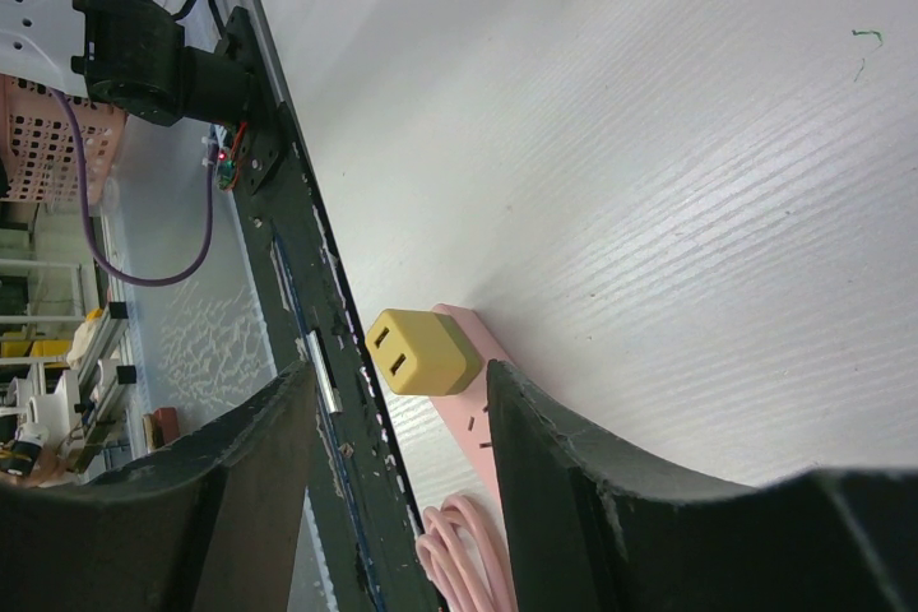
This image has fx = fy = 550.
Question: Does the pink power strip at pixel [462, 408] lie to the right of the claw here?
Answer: yes

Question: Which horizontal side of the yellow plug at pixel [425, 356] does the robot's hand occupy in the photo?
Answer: left

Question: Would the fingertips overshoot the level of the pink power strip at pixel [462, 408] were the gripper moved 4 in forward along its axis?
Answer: yes

